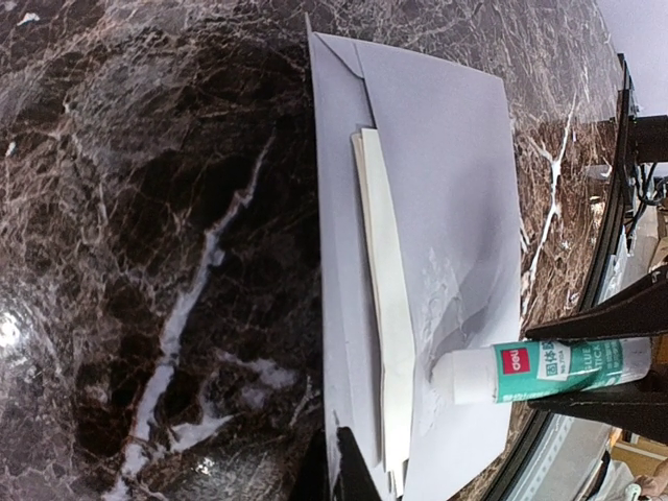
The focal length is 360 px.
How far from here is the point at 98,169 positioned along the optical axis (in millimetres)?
72

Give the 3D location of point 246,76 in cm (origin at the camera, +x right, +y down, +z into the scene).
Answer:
(-2.2, -4.9, 9.0)

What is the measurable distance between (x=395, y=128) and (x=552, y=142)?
0.488 ft

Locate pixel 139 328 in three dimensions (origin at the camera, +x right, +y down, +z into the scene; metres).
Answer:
(-0.047, 0.019, 0.080)

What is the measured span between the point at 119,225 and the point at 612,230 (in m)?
0.415

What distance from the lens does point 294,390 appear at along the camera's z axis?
0.105m

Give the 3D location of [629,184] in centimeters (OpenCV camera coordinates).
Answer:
(35.9, -8.0, 31.0)

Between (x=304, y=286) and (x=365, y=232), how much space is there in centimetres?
2.7

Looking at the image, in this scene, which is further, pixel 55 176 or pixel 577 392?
pixel 577 392

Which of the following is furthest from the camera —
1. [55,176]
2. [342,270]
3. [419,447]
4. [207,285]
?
[419,447]

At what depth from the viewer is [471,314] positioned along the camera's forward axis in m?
0.146

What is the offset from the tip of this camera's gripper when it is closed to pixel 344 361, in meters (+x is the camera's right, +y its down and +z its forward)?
(0.004, -0.019, 0.020)

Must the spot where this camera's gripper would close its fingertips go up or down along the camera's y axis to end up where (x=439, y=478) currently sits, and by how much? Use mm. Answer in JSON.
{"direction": "down", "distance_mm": 60}

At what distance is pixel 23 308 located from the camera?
0.064m

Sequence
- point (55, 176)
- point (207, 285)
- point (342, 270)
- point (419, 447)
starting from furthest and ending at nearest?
point (419, 447) > point (342, 270) > point (207, 285) > point (55, 176)

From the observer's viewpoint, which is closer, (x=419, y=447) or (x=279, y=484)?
(x=279, y=484)

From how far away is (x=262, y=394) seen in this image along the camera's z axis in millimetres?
100

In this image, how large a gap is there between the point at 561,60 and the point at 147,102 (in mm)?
290

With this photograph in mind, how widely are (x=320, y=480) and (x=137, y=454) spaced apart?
5.4 centimetres

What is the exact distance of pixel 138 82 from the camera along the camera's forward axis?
0.075m

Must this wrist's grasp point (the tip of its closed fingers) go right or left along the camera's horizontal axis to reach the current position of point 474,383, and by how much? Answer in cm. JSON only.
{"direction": "right", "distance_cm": 5.1}

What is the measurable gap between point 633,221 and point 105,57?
1.752ft

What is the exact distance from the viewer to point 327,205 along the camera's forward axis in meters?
0.106

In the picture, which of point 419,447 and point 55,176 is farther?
point 419,447

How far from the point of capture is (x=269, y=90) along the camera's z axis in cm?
9.4

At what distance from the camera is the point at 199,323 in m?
0.089

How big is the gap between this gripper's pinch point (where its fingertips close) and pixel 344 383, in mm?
23
